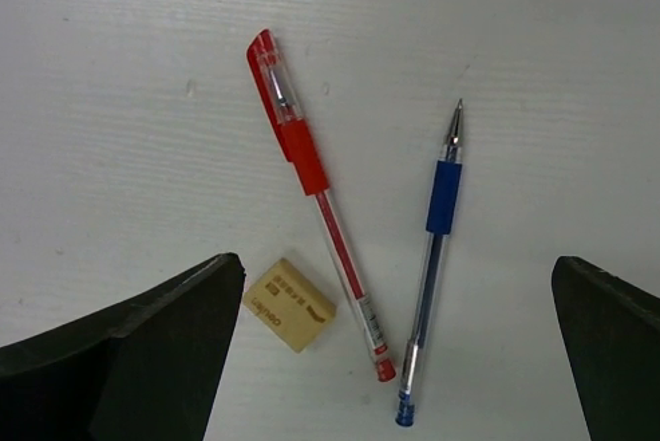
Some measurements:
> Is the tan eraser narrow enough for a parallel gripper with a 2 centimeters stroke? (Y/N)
N
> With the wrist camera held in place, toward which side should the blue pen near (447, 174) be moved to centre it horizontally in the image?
left
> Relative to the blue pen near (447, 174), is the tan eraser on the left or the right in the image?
left
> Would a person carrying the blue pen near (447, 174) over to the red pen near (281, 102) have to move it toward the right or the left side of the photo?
left
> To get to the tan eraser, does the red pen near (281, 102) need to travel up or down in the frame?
down
